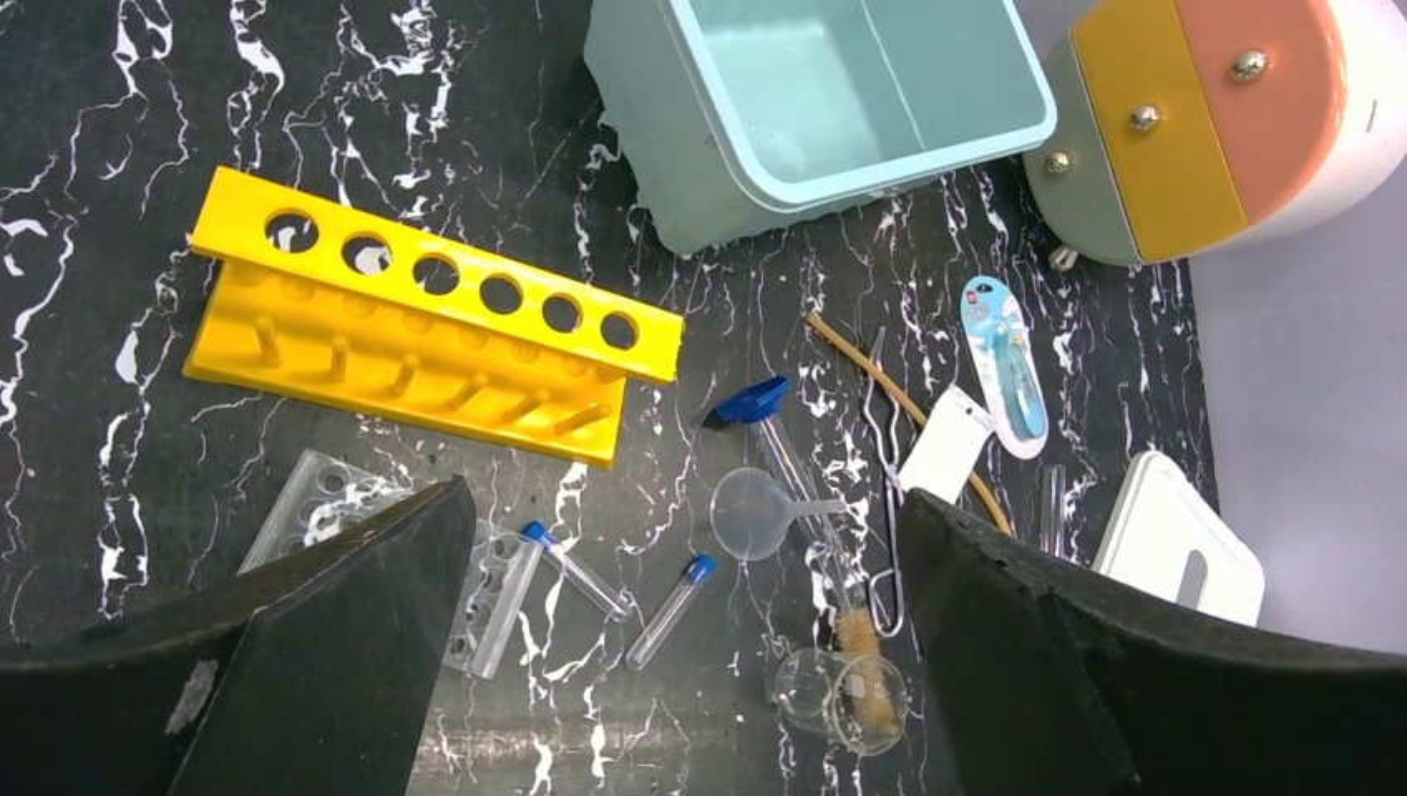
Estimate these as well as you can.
The length of the yellow tube rack is what in centimeters? Roughly is fine. Return JSON.
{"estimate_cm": 23}
How far away from the viewer does the teal bin sit in centimeters? Roughly is fine. Return JSON.
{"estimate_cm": 58}
Which is the more faraway one, the yellow tube rack or the white card? Return JSON.
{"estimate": "white card"}
